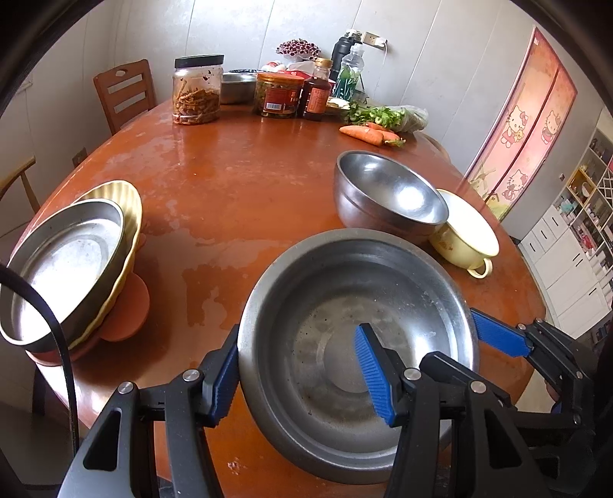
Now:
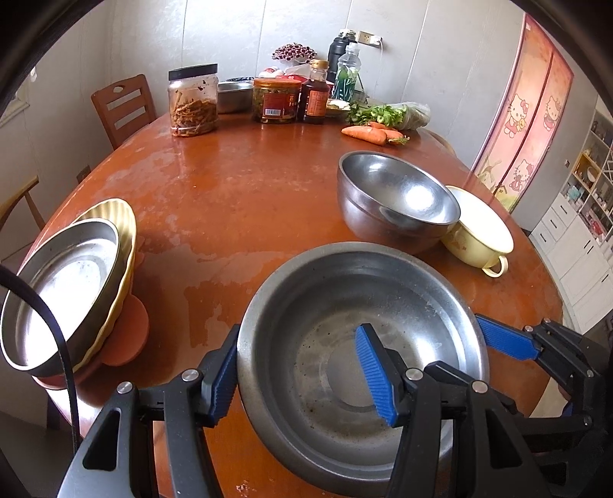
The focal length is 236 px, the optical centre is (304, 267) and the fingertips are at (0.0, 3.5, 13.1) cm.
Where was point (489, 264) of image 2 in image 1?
[474, 266]
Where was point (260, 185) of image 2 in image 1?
[257, 176]
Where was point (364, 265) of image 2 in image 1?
[363, 253]
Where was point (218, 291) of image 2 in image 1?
[215, 274]
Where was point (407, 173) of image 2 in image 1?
[400, 174]
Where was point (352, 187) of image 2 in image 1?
[348, 183]
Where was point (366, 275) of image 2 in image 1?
[365, 262]
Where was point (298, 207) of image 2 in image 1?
[293, 200]
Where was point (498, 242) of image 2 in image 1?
[483, 246]
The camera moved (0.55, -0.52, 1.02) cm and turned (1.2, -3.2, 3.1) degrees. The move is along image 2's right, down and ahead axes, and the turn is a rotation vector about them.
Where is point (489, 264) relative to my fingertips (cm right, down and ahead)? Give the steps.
In image 1: (474, 266)
Lens distortion: too large to triangulate
Depth ~ 19.9 cm
Right of the camera ~ 20.2 cm
Down from the camera ~ -0.3 cm
Offset = (right, down, depth) - fingertips = (20.2, -0.3, 19.9) - (0.0, 3.5, 13.1) = (20.2, -3.8, 6.8) cm
Would the fingertips close on that exact spot? no
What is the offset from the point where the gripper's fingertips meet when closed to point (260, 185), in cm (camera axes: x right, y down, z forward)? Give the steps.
In image 1: (257, 176)
Lens distortion: small
Corrected for the turn = (257, 176) rotated by (-1.2, 3.2, -3.1) degrees = (266, 185)
Shift in x = 266 - 260 = 6 px, too small to triangulate
Depth ~ 25.9 cm
Right of the camera ~ -5.1 cm
Down from the camera ~ -9.5 cm
Offset = (right, down, depth) - fingertips = (-5.1, -9.5, 25.9) - (0.0, 3.5, 13.1) = (-5.1, -13.0, 12.8) cm
Would the fingertips close on that exact spot? no
